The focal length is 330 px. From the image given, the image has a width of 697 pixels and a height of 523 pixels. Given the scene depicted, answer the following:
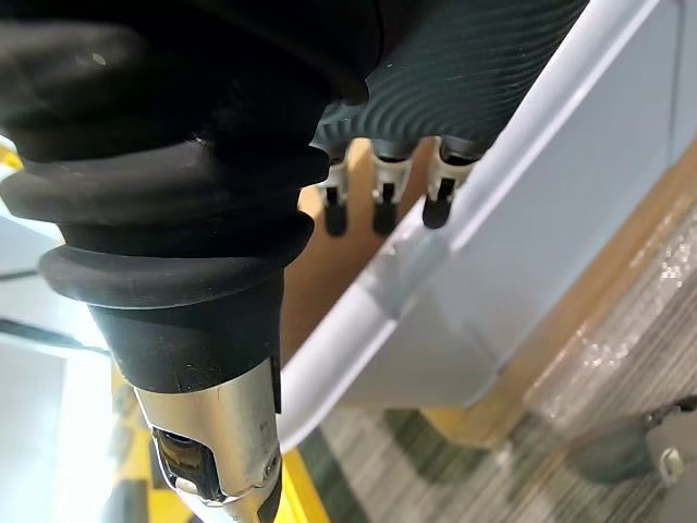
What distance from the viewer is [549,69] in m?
0.147

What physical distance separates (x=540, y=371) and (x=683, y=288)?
0.221 m

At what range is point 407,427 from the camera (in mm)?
620

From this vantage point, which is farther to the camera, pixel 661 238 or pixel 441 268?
pixel 661 238

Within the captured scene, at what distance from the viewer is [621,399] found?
18.10 inches

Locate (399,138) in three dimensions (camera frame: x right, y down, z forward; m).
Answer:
(0.016, -0.037, 0.091)

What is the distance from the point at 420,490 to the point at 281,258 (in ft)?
2.126

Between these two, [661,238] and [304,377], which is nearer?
[304,377]

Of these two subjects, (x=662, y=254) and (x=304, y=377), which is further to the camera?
(x=662, y=254)

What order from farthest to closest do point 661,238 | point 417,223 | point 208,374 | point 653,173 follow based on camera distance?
1. point 661,238
2. point 653,173
3. point 417,223
4. point 208,374

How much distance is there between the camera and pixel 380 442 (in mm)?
640

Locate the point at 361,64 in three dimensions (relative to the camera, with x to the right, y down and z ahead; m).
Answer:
(0.003, -0.034, 0.053)

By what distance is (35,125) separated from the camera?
4.2 centimetres

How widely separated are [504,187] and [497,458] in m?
0.518

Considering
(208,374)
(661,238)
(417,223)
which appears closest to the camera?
(208,374)

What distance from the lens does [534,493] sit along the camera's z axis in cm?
48.1

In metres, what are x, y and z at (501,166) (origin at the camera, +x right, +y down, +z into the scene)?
(0.075, -0.051, 0.156)

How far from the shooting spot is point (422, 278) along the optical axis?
16.1 cm

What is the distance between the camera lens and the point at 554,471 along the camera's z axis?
47.6 centimetres

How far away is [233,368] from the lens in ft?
0.220

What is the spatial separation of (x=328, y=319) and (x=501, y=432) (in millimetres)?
501

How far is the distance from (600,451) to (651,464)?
5.5 cm

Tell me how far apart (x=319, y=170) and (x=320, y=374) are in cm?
11.8
